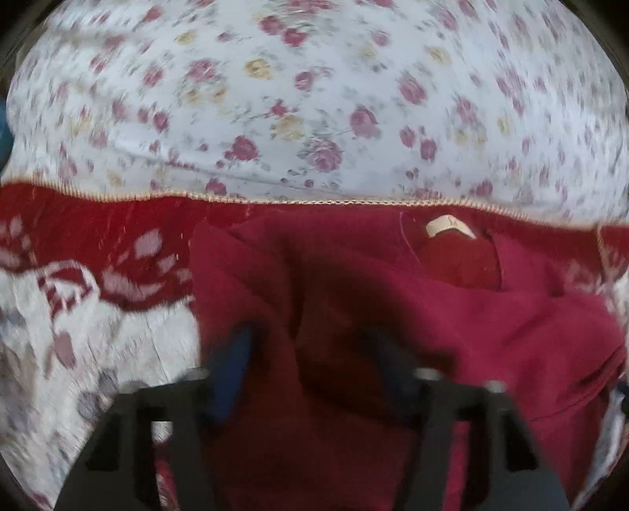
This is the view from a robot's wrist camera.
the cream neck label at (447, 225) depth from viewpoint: 18.3 cm
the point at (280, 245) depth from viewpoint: 15.6 cm
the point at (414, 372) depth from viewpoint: 7.3 cm
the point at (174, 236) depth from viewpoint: 19.1 cm
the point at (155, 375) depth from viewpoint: 11.7 cm
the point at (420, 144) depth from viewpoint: 19.2 cm
